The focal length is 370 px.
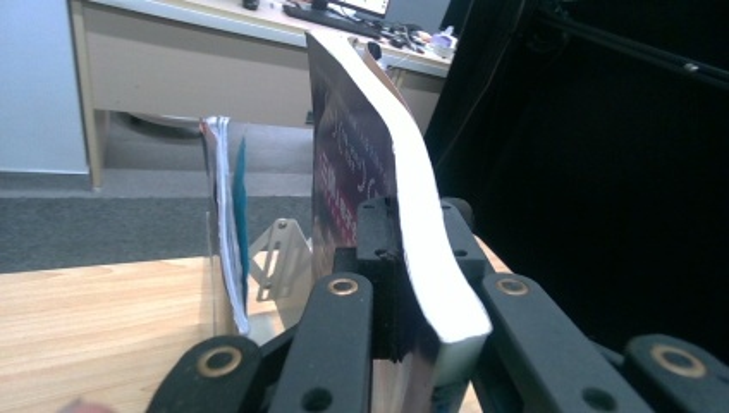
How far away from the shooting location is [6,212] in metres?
1.244

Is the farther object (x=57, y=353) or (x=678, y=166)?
(x=678, y=166)

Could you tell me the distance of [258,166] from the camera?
6.296 ft

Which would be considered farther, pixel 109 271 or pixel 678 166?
pixel 678 166

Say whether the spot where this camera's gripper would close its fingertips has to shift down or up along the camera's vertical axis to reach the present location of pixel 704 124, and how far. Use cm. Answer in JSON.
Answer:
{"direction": "up", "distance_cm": 22.8}

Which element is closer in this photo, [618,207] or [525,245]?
[618,207]

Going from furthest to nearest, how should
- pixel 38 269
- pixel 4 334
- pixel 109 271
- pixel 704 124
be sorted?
pixel 38 269
pixel 704 124
pixel 109 271
pixel 4 334

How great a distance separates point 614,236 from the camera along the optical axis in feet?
3.986

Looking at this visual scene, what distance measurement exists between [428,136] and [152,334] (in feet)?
4.898

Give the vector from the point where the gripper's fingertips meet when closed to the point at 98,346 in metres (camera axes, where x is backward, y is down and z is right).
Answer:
(-0.280, 0.142, -0.294)

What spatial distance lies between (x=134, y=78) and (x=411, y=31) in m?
1.425

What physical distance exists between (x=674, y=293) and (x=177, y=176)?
1.863 meters

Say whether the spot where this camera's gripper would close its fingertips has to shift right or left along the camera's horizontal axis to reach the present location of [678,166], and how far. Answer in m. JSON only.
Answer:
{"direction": "right", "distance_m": 0.884}

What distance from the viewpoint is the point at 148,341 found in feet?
1.359

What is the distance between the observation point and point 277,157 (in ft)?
6.717

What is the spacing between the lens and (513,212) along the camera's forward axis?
1623 mm

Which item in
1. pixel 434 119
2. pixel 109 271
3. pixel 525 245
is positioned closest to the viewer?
pixel 109 271

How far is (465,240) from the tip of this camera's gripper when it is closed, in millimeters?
32

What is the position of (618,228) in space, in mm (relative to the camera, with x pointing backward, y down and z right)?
(-1205, 70, 822)

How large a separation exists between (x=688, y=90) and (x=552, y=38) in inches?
20.61

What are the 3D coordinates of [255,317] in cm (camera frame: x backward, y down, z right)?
(-47.8, 14.2, -14.2)

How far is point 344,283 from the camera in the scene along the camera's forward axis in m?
0.074

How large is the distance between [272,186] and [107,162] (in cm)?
69.9

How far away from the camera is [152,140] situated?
1812 mm

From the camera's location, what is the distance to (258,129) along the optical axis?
7.318ft

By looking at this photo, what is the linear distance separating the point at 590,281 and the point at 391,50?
3.936 ft

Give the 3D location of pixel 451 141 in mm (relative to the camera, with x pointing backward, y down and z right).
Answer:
(-1658, -287, 381)
